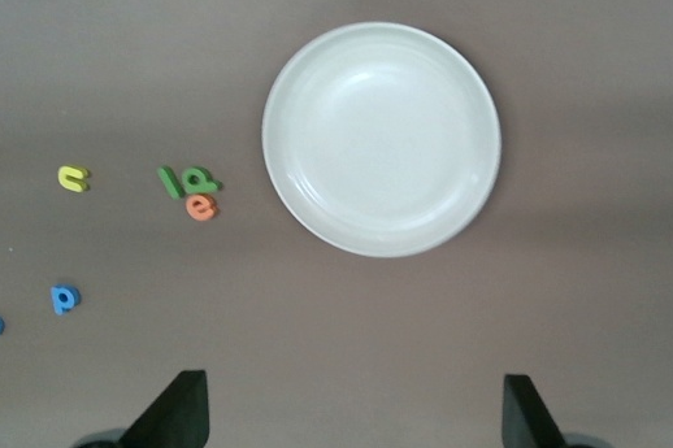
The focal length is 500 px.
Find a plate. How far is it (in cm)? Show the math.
Location: (382, 125)
Edge pixels: (263, 139), (499, 139)
Size in the image = 499 - 263 = 236 px
Physical size: about 20.1 cm
Distance from the camera = focal length * physical size / size in the image = 500 * 20.1 / 236 = 42.6 cm
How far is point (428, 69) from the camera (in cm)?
41.2
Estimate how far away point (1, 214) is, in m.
0.516
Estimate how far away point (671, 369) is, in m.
0.488
